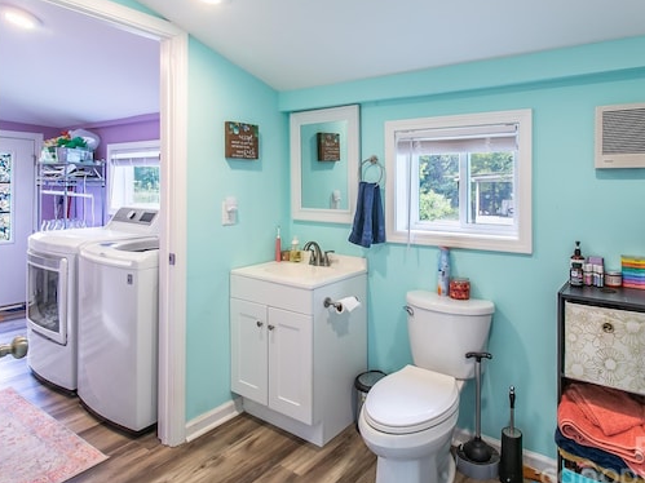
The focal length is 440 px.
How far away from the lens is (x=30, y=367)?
10.8ft

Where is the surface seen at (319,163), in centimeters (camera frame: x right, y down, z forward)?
(-1, -49, 274)

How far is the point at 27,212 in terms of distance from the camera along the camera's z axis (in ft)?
16.0

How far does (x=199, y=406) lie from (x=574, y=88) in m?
2.43

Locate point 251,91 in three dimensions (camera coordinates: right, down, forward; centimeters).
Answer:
(-41, -89, 261)

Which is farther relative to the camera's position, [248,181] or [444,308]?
[248,181]

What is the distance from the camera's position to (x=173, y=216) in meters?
2.28

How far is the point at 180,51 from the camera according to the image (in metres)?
2.22

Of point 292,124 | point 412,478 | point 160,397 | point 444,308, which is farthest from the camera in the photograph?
point 292,124

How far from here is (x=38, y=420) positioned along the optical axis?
8.64ft

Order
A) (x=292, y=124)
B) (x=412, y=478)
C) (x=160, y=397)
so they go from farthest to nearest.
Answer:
(x=292, y=124) > (x=160, y=397) > (x=412, y=478)

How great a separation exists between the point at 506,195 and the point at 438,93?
2.02 ft

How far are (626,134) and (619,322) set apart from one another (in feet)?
2.50

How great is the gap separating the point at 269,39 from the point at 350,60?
1.37 feet

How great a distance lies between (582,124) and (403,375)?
53.5 inches

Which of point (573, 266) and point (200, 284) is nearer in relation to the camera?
point (573, 266)

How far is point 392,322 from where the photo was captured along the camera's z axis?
97.5 inches

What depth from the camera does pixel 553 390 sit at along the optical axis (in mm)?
1938

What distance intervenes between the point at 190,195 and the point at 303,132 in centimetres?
86

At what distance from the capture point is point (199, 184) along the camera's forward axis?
237 centimetres

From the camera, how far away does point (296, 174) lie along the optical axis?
2846 millimetres

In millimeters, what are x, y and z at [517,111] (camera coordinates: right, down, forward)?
(907, -603, 1967)

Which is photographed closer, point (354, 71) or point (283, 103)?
point (354, 71)
